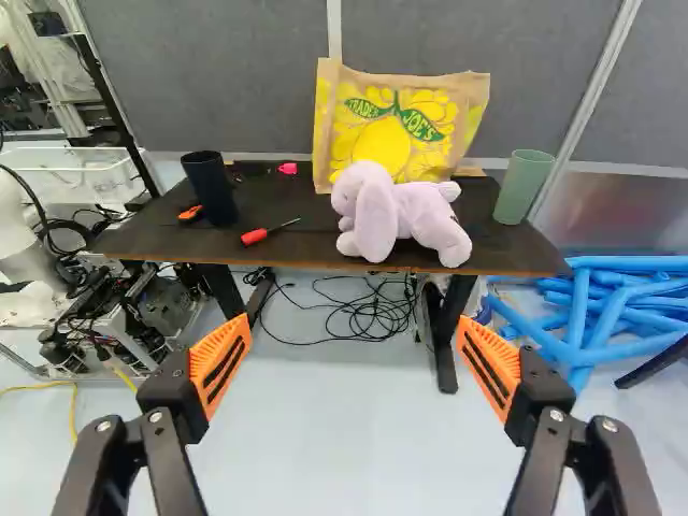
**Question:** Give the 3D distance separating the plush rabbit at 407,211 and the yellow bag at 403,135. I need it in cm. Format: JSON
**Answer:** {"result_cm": 37.4}

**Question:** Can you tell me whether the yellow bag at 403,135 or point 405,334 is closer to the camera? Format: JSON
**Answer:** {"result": "yellow bag at 403,135"}

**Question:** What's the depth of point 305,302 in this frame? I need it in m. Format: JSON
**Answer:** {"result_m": 1.288}

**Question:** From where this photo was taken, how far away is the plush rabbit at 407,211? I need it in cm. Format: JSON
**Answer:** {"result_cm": 51.6}

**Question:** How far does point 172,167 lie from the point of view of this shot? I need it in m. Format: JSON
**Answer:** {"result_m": 1.098}

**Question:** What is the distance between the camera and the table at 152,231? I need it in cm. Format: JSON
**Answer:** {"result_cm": 63.5}

